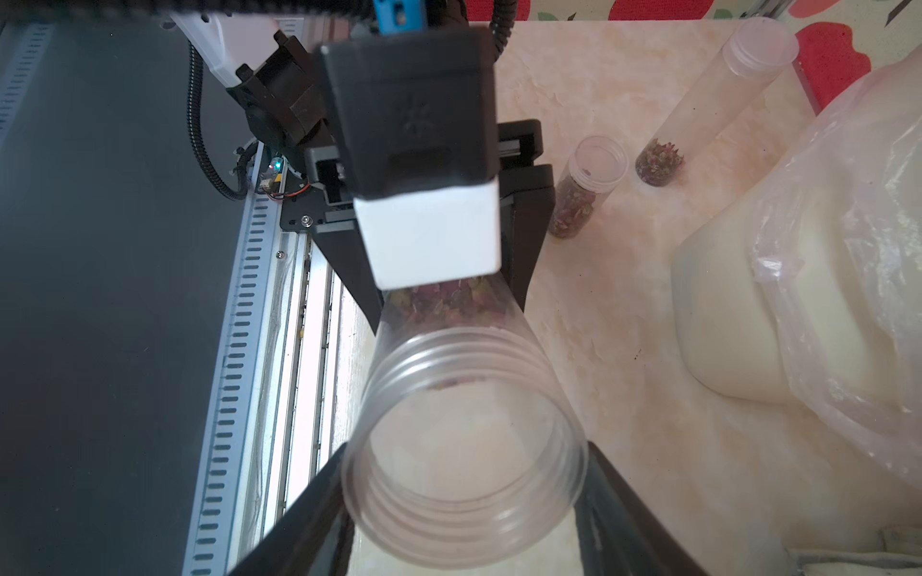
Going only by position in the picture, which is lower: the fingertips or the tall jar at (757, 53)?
the fingertips
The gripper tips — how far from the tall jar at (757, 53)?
40 cm
